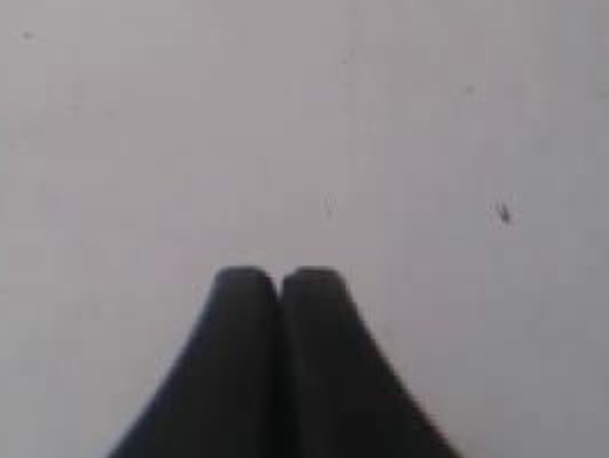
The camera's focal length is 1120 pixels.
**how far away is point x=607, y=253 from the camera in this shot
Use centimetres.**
25.6

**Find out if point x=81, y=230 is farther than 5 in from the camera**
yep

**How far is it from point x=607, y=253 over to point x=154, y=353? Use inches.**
4.0

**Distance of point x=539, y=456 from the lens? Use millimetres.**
228

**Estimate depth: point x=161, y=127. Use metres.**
0.259

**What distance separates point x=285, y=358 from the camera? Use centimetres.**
9.8

